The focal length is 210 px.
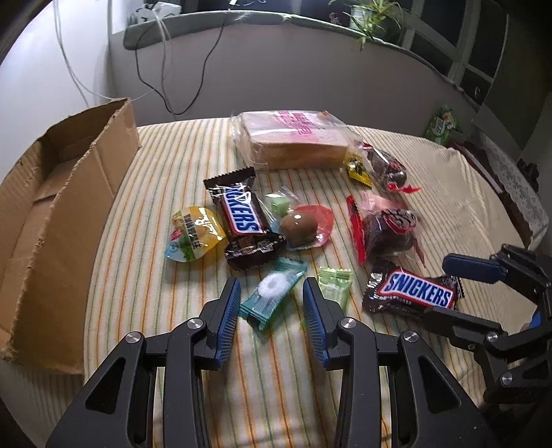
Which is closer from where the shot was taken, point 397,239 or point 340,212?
point 397,239

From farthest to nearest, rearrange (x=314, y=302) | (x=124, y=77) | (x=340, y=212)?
(x=124, y=77), (x=340, y=212), (x=314, y=302)

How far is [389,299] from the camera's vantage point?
115mm

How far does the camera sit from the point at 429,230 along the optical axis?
0.18 m

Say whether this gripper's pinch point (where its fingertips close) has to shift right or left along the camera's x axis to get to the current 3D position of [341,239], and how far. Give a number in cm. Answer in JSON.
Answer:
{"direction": "right", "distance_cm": 5.4}

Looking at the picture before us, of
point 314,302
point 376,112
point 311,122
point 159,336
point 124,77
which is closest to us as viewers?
point 159,336

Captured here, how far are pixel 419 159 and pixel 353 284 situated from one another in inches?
10.34

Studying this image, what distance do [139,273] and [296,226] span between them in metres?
0.11

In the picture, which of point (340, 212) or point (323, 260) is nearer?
point (323, 260)

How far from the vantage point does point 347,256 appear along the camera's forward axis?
14.9 cm

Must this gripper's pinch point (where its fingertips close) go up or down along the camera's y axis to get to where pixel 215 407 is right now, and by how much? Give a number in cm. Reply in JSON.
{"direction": "down", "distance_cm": 5.8}

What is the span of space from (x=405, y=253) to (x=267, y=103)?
1.847 feet

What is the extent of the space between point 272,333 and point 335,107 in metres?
0.69

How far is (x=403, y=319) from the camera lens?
118mm

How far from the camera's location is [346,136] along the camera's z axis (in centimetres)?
19.6

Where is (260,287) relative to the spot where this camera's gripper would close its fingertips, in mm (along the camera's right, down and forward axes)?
(-6, -1, -10)

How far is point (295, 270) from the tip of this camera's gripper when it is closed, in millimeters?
18

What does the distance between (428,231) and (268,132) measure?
187 mm

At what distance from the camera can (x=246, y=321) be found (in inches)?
4.36

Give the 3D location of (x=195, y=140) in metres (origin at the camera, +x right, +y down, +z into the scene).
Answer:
(-0.087, -0.100, 0.216)

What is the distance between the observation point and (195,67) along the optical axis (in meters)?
0.40

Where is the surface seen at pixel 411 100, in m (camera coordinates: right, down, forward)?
(0.538, -0.497, 0.573)

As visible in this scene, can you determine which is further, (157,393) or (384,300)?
(384,300)

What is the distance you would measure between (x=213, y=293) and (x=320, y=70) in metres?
0.64

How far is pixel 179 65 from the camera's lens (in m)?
0.39

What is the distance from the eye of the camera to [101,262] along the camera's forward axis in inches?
4.67

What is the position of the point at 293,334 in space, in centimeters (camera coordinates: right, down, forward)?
(1.3, 6.0, 11.0)
